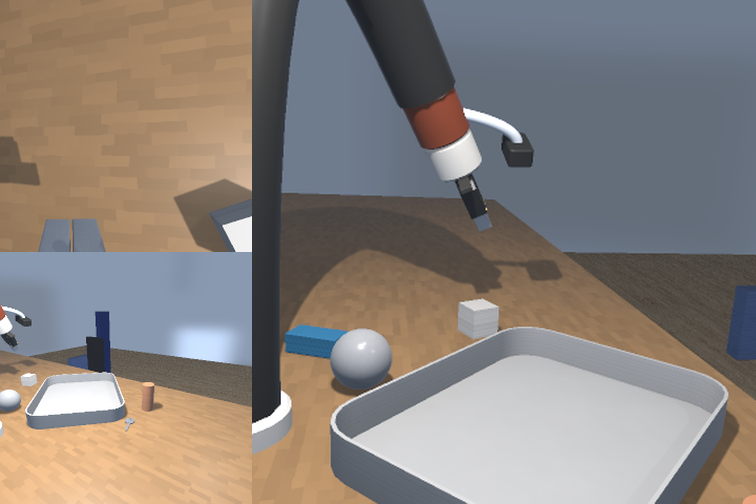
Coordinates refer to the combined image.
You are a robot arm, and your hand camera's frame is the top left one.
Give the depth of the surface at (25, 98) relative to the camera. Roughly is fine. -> 222 millimetres.
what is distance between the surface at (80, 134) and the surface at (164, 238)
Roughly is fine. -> 108 millimetres.
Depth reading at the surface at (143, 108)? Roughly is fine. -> 212 millimetres.
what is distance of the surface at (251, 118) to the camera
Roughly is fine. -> 205 millimetres.
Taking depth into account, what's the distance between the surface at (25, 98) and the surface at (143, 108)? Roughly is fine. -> 109 millimetres.
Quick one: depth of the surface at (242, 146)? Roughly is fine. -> 203 millimetres.
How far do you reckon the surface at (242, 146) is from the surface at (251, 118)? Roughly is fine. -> 20 millimetres.
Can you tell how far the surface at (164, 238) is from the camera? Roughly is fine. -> 197 millimetres.
